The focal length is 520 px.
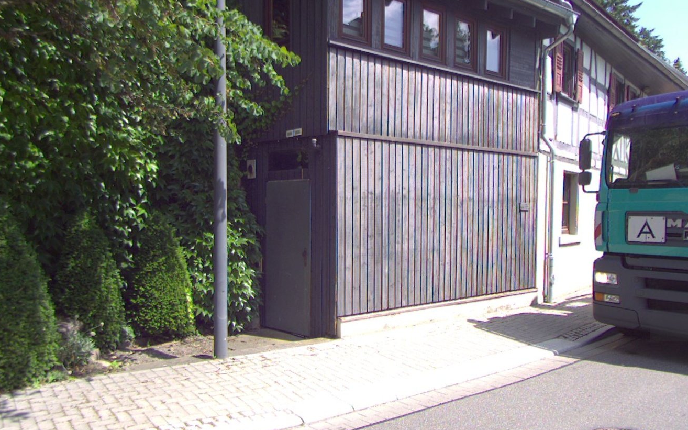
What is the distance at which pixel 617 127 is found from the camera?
6923mm

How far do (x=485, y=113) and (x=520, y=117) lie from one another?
3.57 ft

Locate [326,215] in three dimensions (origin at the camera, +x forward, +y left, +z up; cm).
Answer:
(655, 23, 0)

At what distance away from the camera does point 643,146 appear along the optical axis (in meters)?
7.94

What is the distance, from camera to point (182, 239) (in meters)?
6.79

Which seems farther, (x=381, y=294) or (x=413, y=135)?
(x=413, y=135)

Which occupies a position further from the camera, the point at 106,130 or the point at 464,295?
the point at 464,295

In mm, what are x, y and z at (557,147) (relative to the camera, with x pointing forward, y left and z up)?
(10585, -4251, 1275)

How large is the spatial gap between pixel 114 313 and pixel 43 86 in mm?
2872

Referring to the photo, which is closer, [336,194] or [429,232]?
[336,194]

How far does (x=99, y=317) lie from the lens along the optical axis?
18.5 ft

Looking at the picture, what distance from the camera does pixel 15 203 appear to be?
579 cm

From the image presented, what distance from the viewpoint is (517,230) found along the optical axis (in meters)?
8.92

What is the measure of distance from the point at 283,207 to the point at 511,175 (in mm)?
3995

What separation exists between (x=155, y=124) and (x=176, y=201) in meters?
1.25

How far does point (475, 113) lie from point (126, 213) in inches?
214

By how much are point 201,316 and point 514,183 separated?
5.51 m

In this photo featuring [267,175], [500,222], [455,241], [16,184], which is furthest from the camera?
[500,222]

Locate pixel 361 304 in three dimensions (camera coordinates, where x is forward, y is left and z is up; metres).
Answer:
(6.80, -0.23, -1.14)

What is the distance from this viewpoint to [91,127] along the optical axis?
6.32m

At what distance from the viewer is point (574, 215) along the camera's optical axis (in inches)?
430

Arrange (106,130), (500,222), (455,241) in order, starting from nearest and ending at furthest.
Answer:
(106,130) → (455,241) → (500,222)

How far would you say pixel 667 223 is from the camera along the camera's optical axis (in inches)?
252
